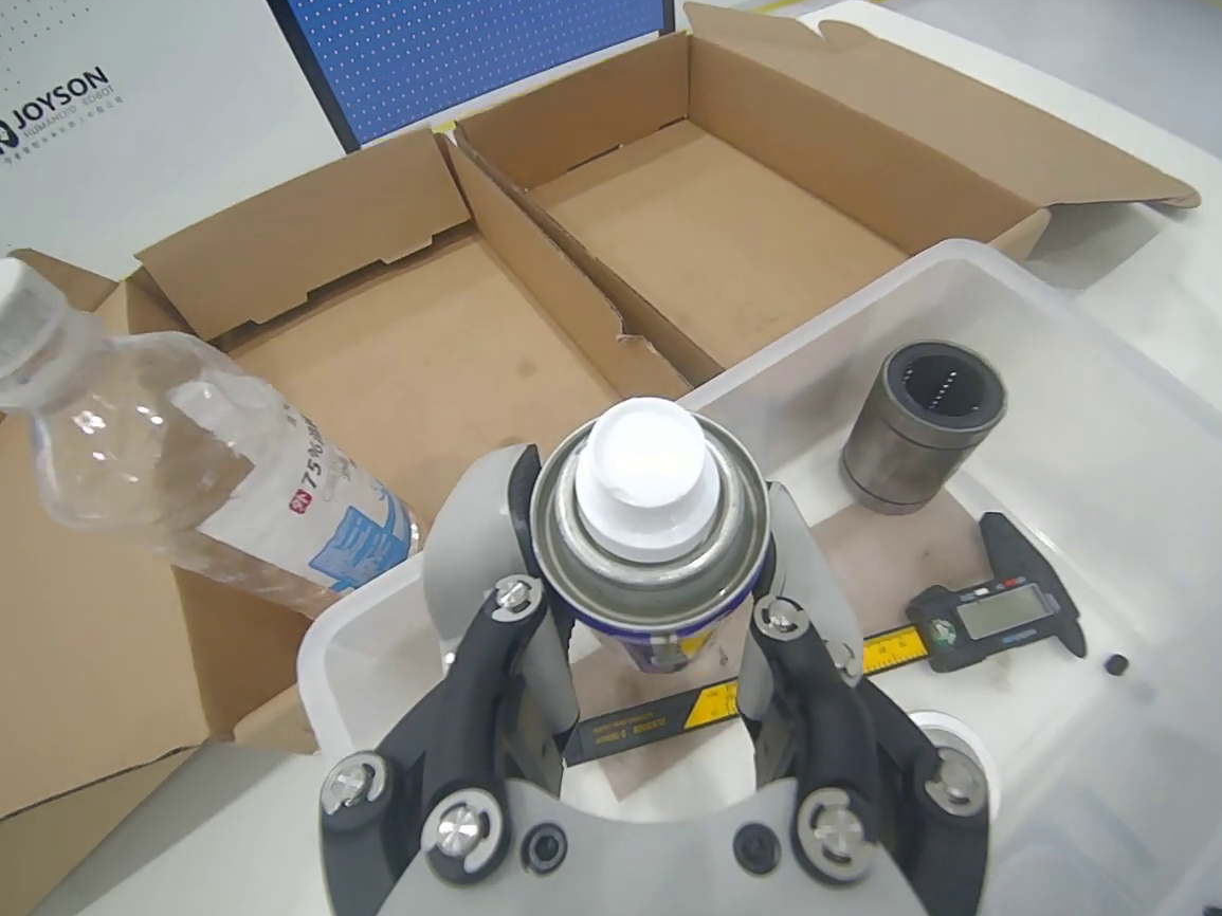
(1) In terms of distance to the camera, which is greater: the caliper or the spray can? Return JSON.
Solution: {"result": "caliper"}
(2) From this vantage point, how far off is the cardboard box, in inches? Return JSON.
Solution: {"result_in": 14.6}
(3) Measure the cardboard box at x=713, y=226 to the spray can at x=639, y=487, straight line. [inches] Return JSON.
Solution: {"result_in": 13.7}
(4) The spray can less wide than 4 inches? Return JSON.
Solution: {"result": true}
